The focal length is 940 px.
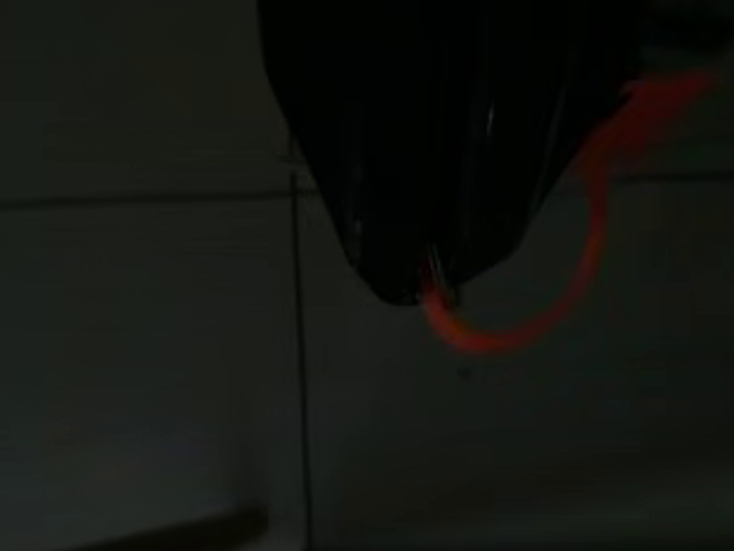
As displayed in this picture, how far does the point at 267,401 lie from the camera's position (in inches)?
28.20

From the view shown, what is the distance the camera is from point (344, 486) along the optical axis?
71.4cm

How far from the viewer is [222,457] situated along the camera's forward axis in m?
0.718

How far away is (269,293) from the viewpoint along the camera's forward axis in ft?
2.344

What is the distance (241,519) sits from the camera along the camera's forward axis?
0.691 meters

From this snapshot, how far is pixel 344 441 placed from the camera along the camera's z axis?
0.714 m

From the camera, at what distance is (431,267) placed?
0.096 meters

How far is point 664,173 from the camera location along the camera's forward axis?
0.688 m
